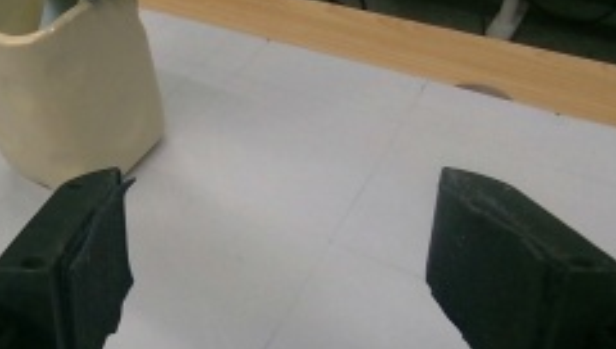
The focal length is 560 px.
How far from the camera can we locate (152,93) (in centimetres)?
30.4

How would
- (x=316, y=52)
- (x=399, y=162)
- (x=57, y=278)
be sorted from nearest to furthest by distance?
(x=57, y=278)
(x=399, y=162)
(x=316, y=52)

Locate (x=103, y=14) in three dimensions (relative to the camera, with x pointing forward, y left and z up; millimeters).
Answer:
(253, 96, 75)

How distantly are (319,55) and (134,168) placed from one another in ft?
0.52

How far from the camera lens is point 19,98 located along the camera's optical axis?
0.802ft

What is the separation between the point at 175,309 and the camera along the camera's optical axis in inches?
10.06

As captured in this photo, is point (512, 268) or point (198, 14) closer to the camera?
point (512, 268)

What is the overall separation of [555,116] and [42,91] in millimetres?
289

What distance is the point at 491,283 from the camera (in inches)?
3.53

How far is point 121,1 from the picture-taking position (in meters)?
0.26

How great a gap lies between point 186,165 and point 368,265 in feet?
0.40

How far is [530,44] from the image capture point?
1.61m

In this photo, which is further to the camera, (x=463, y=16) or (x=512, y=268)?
(x=463, y=16)

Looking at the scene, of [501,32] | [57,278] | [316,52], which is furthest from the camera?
[501,32]

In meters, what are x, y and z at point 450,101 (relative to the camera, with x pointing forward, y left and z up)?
(0.364, -0.087, 0.045)

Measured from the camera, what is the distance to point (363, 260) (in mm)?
277

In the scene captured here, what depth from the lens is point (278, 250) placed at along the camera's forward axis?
0.28m

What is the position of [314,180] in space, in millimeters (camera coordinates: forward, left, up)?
(315, -2, -4)

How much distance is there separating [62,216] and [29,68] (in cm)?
18.0

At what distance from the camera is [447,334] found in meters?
0.25

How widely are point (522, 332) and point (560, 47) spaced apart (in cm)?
168.2

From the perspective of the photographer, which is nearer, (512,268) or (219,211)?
(512,268)

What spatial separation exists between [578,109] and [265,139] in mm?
209
